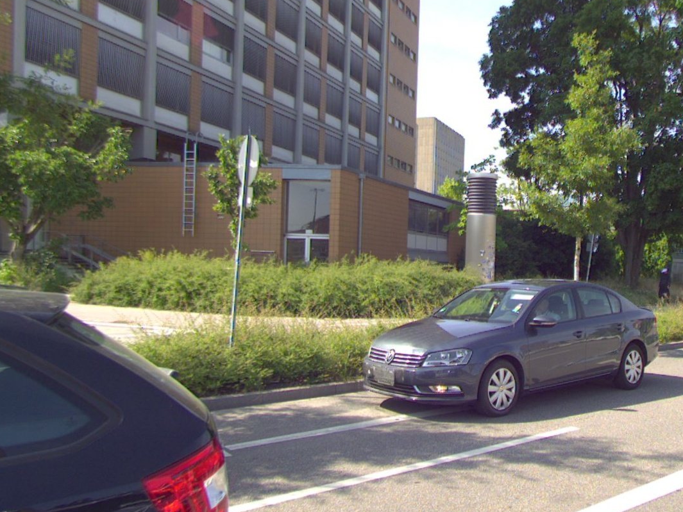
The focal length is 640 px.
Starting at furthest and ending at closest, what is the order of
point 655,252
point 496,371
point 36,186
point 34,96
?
point 655,252, point 36,186, point 34,96, point 496,371

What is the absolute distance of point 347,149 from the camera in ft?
169

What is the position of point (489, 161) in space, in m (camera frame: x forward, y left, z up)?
(24.02, -5.71, 3.48)

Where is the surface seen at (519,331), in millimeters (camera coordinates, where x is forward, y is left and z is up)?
(6911, -1993, -813)

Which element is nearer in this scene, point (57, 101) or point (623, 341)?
point (57, 101)

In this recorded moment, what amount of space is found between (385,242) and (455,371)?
72.6 feet

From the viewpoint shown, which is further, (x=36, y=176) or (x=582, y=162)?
(x=36, y=176)

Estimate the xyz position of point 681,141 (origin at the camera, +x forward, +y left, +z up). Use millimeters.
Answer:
(28963, -16367, 5340)

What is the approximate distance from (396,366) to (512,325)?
137cm

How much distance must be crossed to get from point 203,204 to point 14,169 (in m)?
6.73

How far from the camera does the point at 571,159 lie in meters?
12.6

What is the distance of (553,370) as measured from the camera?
7.12m

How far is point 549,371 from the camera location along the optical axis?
7.10 meters

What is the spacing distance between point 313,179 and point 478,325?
19.4 meters

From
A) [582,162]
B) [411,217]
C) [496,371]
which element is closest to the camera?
[496,371]

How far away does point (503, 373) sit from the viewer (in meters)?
6.65

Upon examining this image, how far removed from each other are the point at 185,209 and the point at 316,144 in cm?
2131

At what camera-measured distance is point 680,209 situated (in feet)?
93.7

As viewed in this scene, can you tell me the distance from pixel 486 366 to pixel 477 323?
711mm

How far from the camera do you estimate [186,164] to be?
27.5 meters

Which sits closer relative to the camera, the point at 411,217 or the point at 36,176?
the point at 36,176

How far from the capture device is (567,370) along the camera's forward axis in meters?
7.27

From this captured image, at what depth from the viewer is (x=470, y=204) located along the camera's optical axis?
19.9 meters
